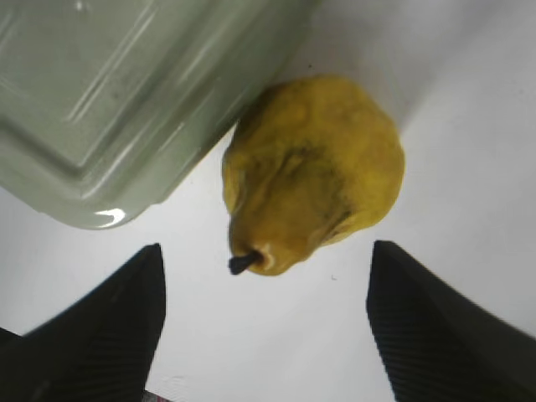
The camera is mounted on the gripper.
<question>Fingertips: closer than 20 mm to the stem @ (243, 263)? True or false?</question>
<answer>True.</answer>
